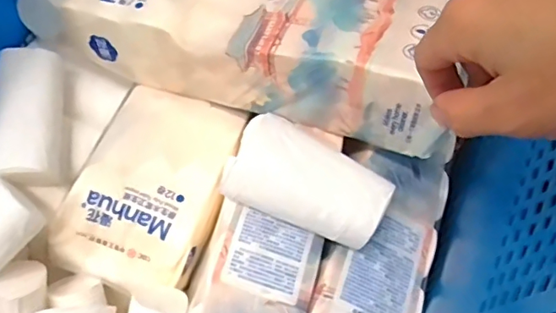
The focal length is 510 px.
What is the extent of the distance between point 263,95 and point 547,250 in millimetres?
298

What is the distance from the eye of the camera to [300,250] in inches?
17.91

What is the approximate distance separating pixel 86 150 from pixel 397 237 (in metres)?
0.322

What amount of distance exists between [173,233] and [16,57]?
0.237m

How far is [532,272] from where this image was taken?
0.258 metres

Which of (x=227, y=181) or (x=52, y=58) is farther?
(x=52, y=58)

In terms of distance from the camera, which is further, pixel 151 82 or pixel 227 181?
pixel 151 82

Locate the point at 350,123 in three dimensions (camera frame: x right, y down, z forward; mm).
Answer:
(66, -30, 475)

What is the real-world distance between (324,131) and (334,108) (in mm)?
36

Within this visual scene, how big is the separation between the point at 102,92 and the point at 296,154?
24.6cm

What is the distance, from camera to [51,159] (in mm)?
479

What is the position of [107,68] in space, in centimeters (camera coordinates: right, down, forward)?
(-18.4, -9.4, 54.3)

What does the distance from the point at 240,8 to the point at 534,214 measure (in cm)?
30.7

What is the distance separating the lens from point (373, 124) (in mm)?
465

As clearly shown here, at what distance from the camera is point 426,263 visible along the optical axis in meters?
0.485

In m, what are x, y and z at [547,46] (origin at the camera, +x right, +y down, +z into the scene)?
(0.085, -0.035, 0.168)

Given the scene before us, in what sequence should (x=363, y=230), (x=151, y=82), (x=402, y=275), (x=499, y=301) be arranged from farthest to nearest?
1. (x=151, y=82)
2. (x=402, y=275)
3. (x=363, y=230)
4. (x=499, y=301)

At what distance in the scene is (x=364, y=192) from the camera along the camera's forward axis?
16.98 inches

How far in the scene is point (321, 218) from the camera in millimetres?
427

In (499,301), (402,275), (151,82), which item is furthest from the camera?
(151,82)

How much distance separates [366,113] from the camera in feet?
1.502

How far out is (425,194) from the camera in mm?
509
